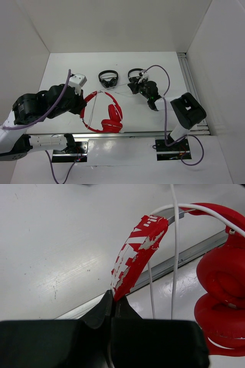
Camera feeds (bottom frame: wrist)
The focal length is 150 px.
[request] how wide would u say the worn red headband @ (136, 257) is
[reply] 2.3 cm
[request] wondering how long the worn red headband @ (136, 257) is
[reply] 6.5 cm
